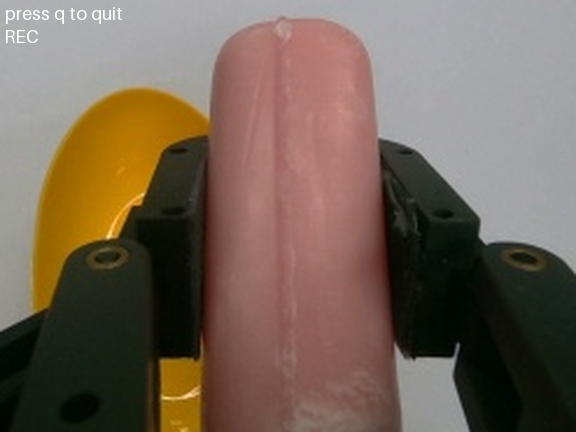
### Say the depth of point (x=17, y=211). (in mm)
207

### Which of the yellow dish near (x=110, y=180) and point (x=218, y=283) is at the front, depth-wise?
point (x=218, y=283)

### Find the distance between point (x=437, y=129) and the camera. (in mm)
247

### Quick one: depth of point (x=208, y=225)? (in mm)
89

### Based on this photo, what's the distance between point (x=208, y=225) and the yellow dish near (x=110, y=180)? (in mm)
103

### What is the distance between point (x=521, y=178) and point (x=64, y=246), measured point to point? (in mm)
201

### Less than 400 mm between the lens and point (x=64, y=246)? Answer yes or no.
yes

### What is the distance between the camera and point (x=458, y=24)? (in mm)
273

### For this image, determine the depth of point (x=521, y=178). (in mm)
242

